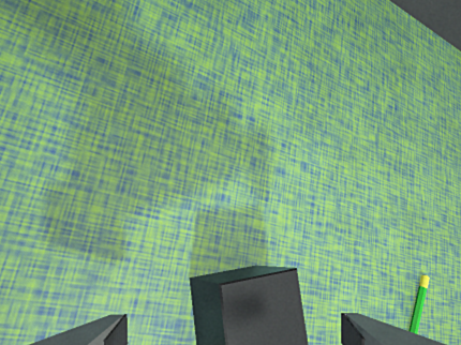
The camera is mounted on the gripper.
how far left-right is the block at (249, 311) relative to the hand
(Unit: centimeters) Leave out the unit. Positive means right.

0.8

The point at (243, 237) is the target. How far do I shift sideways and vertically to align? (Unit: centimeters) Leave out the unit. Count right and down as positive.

(0.7, -2.7)

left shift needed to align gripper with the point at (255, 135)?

Nope

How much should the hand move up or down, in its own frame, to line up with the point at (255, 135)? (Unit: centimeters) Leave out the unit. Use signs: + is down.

-10.6

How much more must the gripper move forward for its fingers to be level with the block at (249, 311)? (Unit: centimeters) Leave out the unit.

2.2

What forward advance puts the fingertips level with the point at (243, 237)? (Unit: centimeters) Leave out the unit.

8.8

